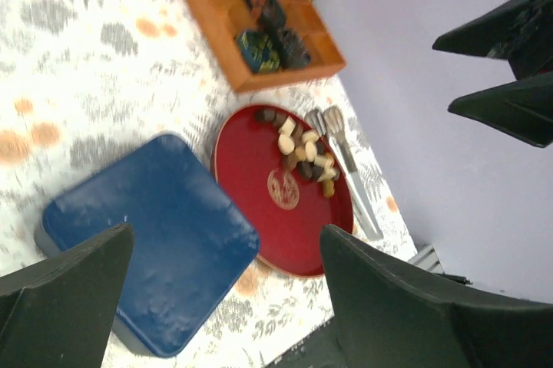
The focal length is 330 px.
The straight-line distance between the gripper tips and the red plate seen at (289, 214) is forty-one centimetres.
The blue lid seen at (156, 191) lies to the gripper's left.
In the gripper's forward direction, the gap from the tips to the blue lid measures fourteen centimetres.
